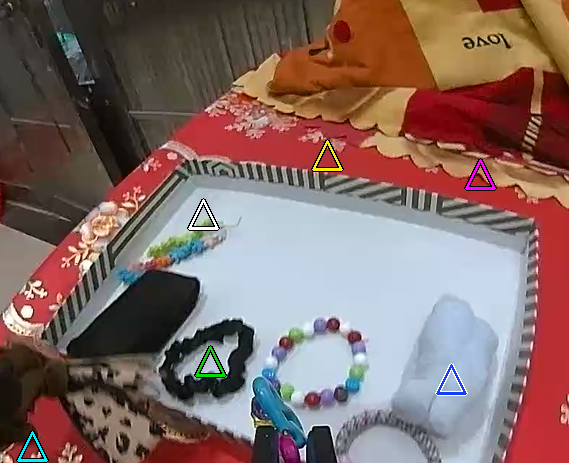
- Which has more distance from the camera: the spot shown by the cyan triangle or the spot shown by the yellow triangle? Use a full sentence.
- Of the spot shown by the yellow triangle and the spot shown by the cyan triangle, the one with the larger depth is the spot shown by the yellow triangle.
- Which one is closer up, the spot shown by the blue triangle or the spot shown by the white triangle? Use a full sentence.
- Looking at the spot shown by the blue triangle and the spot shown by the white triangle, the camera sits closer to the spot shown by the blue triangle.
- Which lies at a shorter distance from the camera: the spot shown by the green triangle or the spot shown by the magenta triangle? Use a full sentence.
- Looking at the spot shown by the green triangle and the spot shown by the magenta triangle, what sits nearer the lens is the spot shown by the green triangle.
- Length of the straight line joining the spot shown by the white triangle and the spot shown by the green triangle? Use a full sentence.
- In the real scene, the spot shown by the white triangle and the spot shown by the green triangle are separated by 16.3 centimeters, point to point.
